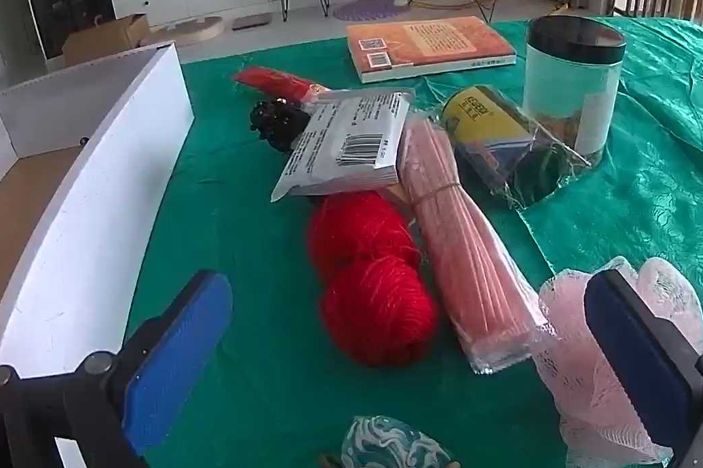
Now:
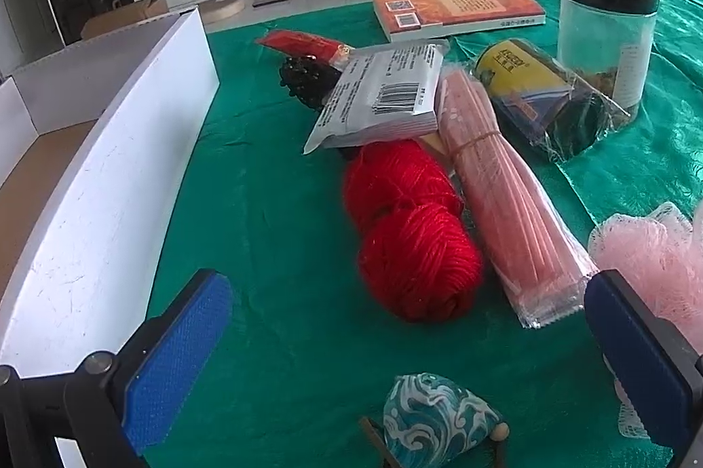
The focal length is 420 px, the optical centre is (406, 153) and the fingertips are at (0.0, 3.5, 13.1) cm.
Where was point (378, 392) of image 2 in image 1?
[338, 432]
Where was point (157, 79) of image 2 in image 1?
[133, 119]
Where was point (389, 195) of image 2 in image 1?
[350, 247]
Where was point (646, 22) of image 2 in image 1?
[611, 70]
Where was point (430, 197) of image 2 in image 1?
[388, 249]
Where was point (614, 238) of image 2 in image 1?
[562, 294]
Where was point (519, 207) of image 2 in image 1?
[474, 260]
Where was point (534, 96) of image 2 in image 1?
[496, 146]
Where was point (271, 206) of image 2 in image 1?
[241, 247]
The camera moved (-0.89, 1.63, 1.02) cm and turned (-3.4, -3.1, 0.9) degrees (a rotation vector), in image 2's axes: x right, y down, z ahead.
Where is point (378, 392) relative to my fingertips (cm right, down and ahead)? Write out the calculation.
Same point in image 1: (338, 432)
Lens distortion: too large to triangulate
Depth by eye ≈ 17.8 cm
Right of the camera ≈ -1.3 cm
Down from the camera ≈ 11.5 cm
Offset = (right, down, depth) − fingertips = (-1.3, 11.5, 17.8) − (0.0, 3.5, 13.1) = (-1.3, 8.0, 4.7) cm
Is that point where the fingertips would close? no
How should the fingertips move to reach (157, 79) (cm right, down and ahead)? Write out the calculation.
Same point in image 1: (133, 119)
Lens distortion: too large to triangulate
Depth by eye ≈ 28.7 cm
Right of the camera ≈ -19.7 cm
Down from the camera ≈ -5.8 cm
Offset = (right, down, depth) − fingertips = (-19.7, -5.8, 28.7) − (0.0, 3.5, 13.1) = (-19.7, -9.3, 15.6) cm
Is that point where the fingertips would close? no
